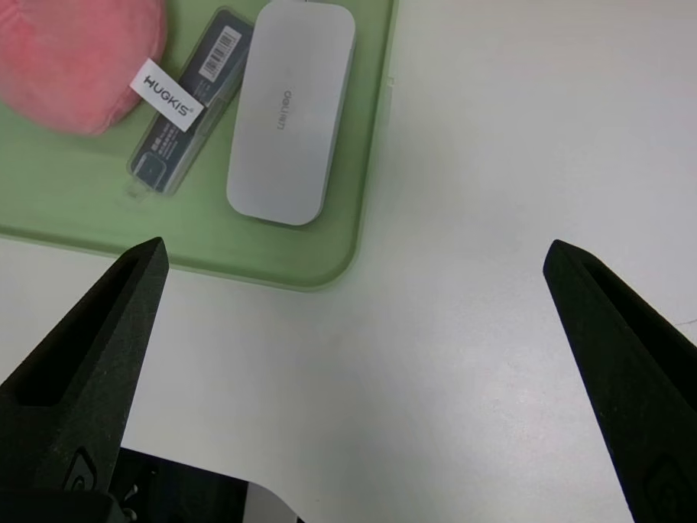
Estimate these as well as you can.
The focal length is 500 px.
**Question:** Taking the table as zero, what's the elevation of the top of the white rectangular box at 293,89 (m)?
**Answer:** 0.034 m

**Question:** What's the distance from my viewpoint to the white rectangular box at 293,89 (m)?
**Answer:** 0.291 m

